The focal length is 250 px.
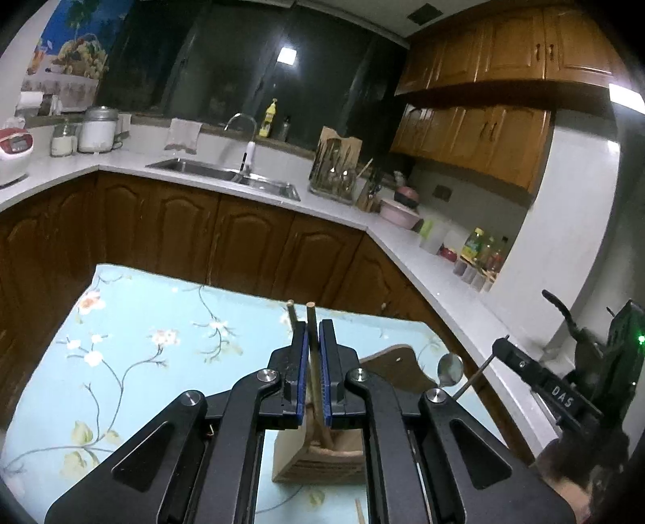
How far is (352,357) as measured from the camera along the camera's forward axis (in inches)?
3.71

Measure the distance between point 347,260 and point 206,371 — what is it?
1059 millimetres

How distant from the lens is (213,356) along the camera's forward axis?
0.327 meters

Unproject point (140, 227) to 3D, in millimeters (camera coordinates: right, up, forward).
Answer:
(-848, 184, 1025)

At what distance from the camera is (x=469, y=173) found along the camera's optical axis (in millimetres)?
1206

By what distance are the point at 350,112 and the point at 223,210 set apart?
1.191 metres

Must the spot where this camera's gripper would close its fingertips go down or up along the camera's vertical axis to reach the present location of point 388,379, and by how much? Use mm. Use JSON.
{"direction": "down", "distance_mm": 69}

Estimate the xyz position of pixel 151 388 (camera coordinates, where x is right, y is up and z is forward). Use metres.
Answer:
(-0.199, -0.156, 0.237)

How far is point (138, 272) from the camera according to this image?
40.8cm

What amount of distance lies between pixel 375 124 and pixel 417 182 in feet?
1.778

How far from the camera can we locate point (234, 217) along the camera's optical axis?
1092mm

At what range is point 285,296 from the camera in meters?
1.346

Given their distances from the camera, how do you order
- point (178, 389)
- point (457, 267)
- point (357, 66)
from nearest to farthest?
point (178, 389), point (457, 267), point (357, 66)

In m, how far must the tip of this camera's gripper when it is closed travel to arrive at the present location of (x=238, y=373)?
0.243

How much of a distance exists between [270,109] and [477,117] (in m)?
1.185

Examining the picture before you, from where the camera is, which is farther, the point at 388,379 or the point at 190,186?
the point at 190,186

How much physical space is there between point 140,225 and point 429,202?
5.808 ft

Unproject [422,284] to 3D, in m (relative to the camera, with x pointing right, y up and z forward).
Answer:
(0.356, -0.062, 0.731)

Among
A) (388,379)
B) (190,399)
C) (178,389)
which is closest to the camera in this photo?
(190,399)

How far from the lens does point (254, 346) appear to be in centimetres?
37.4

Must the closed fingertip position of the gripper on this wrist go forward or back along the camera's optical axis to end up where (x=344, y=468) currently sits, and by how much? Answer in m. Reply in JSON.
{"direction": "forward", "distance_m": 0.039}

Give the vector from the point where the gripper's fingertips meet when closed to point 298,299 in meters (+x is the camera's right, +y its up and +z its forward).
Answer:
(-0.063, -0.156, 1.235)

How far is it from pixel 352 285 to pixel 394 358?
105.1 cm

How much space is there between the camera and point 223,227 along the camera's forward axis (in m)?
1.106

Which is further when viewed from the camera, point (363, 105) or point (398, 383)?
point (363, 105)

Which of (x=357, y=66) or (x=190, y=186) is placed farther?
(x=357, y=66)

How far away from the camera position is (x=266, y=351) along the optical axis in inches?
14.70
